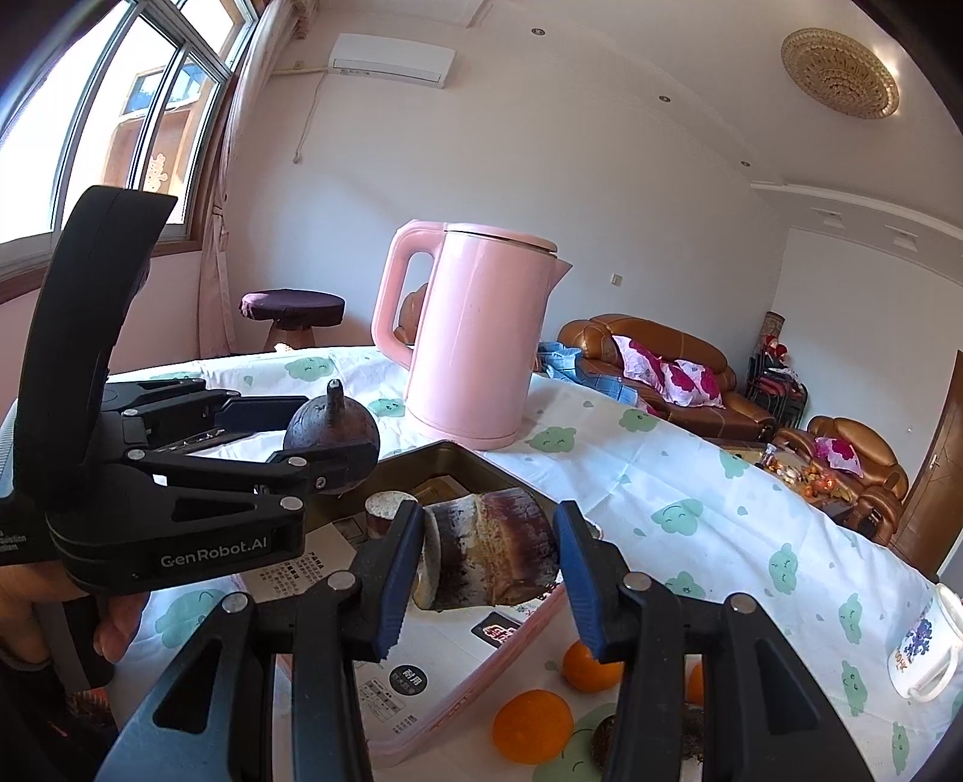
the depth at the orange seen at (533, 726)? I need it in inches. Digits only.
4.5
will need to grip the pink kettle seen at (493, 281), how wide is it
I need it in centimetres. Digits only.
18.4
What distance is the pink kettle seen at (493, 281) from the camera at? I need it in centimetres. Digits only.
33.8
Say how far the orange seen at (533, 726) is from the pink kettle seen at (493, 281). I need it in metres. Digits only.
0.343
